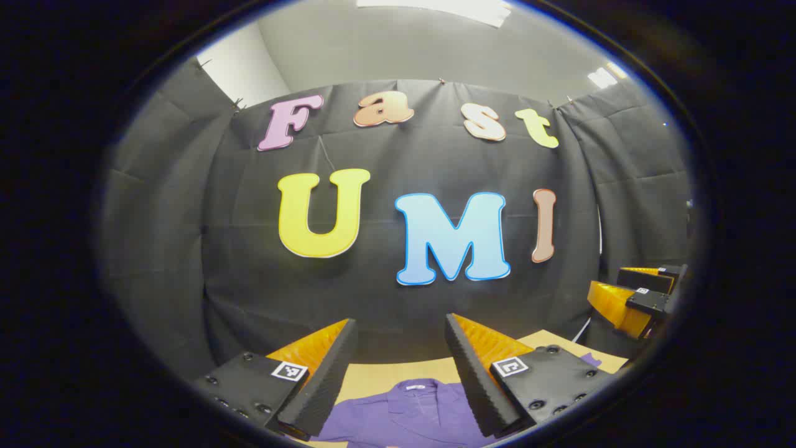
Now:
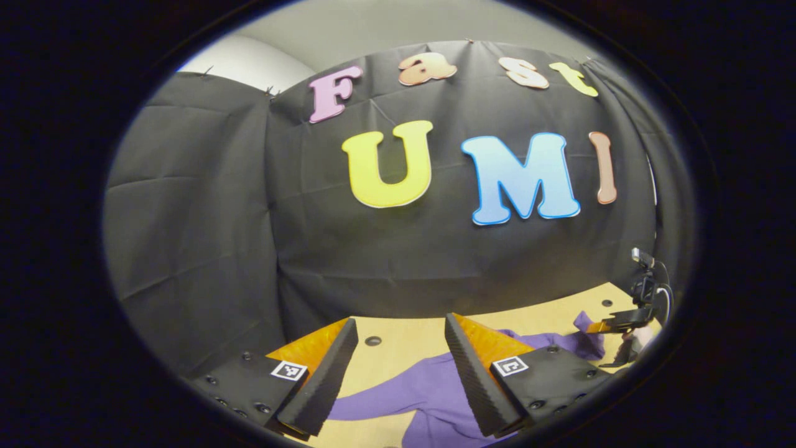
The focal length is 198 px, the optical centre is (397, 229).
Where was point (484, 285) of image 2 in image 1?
[404, 341]
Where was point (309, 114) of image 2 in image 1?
[259, 140]
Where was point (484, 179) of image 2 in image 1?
[412, 239]
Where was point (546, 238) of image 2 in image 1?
[472, 297]
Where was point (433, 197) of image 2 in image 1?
[360, 251]
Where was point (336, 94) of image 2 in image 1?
[289, 124]
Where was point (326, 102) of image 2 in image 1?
[278, 131]
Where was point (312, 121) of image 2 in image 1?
[259, 148]
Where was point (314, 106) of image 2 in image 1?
[267, 132]
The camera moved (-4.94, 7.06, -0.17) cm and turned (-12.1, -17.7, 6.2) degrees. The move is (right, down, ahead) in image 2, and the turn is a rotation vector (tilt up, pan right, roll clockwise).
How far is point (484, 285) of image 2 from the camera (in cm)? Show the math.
In image 1: (404, 341)
Lens distortion: too large to triangulate
Depth by eye ~ 63.0 cm
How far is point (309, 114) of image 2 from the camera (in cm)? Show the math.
In image 1: (259, 140)
Lens distortion: too large to triangulate
Depth by eye ~ 77.3 cm
